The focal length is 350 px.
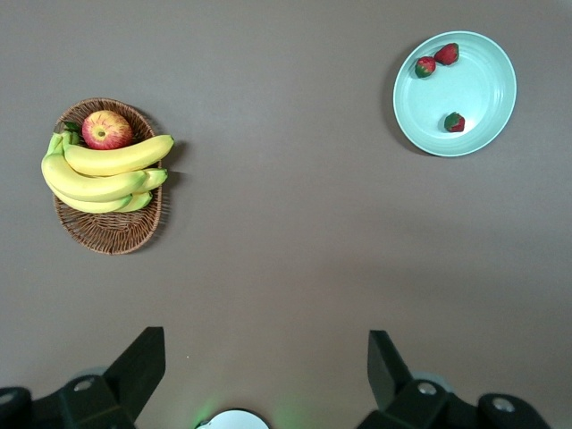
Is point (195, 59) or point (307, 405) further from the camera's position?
point (307, 405)

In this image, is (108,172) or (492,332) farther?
(492,332)

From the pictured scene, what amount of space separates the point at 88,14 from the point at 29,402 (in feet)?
2.285

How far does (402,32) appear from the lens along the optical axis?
0.576 meters

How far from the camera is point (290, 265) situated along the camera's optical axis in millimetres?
658

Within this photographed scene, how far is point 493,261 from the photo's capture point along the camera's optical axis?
2.084ft

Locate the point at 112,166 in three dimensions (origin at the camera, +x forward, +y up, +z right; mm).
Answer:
(547, 82, -281)

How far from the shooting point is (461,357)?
672 mm

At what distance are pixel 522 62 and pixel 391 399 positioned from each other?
66.5cm

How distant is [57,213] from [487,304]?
814mm

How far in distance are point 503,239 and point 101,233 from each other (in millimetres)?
746

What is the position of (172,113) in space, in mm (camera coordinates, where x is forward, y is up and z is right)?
(619, 189, -209)

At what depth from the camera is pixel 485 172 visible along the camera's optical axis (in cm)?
60.8

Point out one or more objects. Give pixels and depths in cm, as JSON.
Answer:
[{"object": "apple", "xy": [106, 130], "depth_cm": 56.0}, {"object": "wicker basket", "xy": [114, 231], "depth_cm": 65.2}]

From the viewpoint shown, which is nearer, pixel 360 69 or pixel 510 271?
pixel 360 69

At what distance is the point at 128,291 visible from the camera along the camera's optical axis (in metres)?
0.687

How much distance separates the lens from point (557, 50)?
0.569 m

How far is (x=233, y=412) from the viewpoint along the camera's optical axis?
71.0cm
